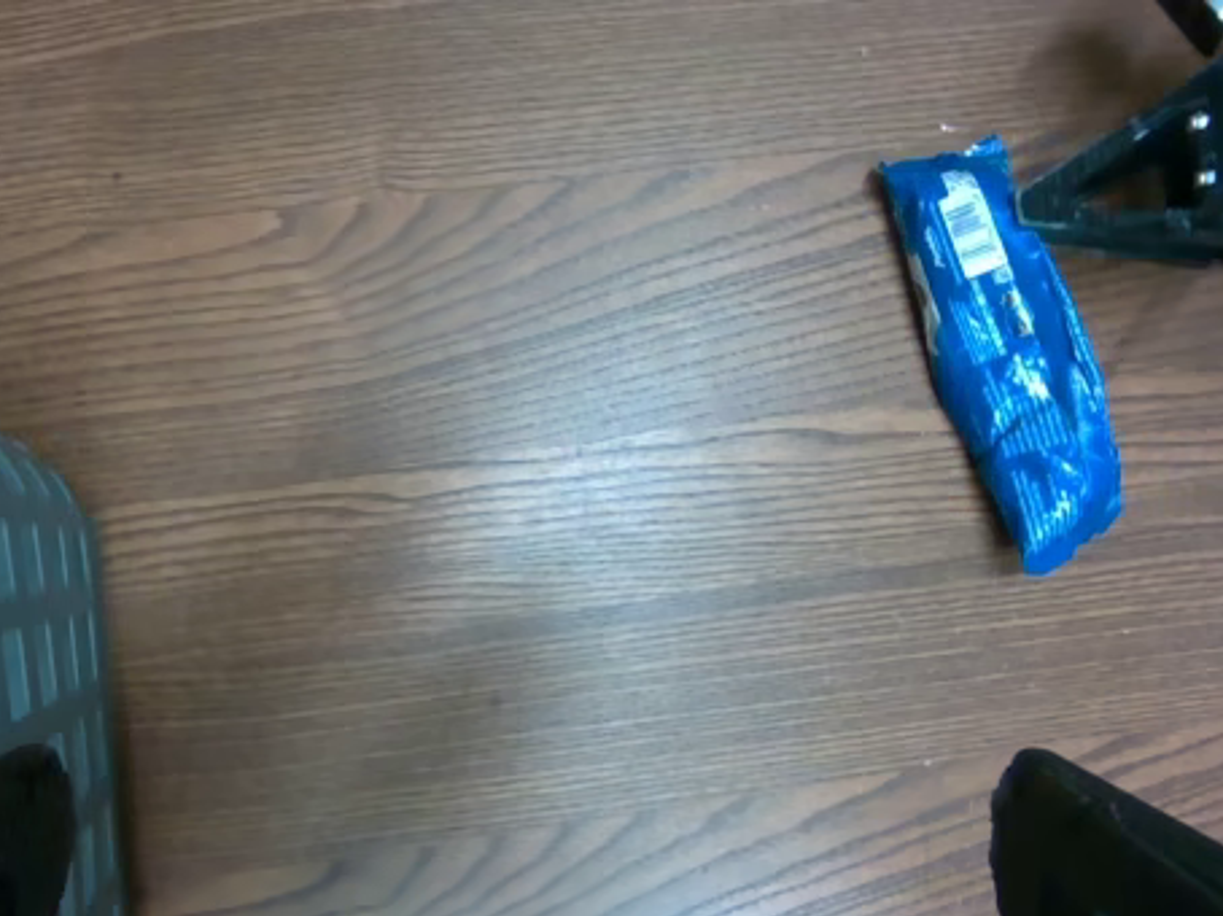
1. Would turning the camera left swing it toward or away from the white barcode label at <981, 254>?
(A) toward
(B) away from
B
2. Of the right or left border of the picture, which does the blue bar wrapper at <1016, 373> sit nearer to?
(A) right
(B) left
A
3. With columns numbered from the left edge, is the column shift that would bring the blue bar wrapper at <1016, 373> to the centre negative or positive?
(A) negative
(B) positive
A
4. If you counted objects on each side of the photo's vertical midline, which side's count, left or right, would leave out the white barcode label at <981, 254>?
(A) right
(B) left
B
